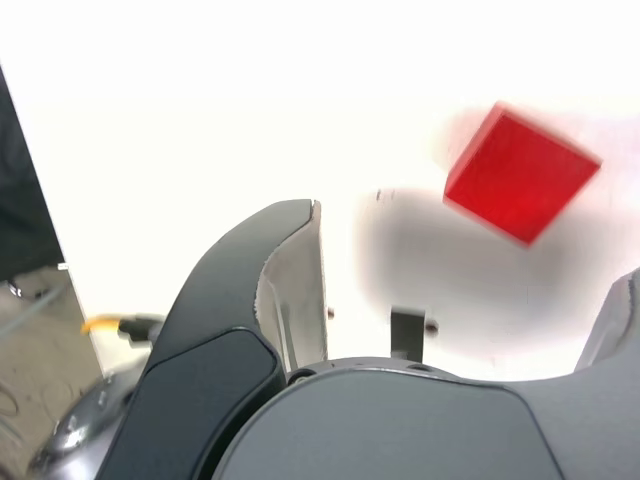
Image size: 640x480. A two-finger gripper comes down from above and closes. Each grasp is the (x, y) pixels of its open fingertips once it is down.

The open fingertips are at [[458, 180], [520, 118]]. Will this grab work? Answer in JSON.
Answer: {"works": false, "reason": "too_narrow"}

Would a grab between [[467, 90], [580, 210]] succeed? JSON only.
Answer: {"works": true}

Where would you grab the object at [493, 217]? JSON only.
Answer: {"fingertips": [[460, 216], [562, 103]]}

